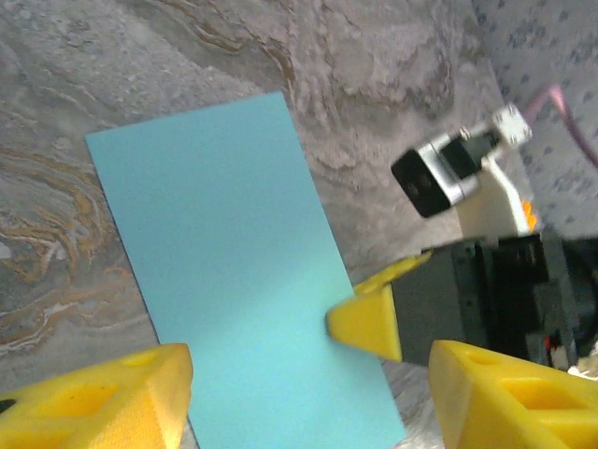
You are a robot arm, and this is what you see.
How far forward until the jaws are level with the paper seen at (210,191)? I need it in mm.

100 millimeters or so.

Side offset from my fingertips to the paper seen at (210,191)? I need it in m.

It's 0.048 meters to the left.

